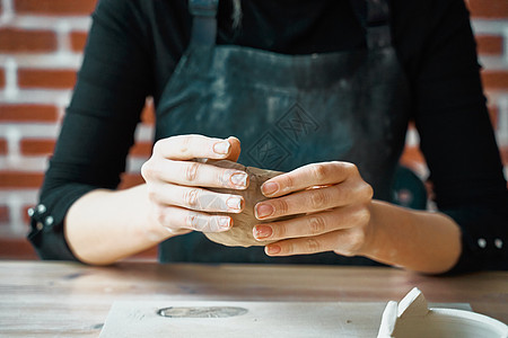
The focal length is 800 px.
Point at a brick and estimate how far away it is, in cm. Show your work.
Position in the image: (46, 78)
Opposite edges: (18, 78), (75, 79)
Apparent span = sqrt((75 - 18)^2 + (79 - 78)^2) = 57 px
Physical span ≈ 20.0 cm
Distance = focal length * physical span / apparent span = 800 * 20.0 / 57 = 280.7 cm
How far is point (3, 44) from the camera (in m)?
2.820
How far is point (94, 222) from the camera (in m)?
1.879
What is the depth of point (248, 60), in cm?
206.9
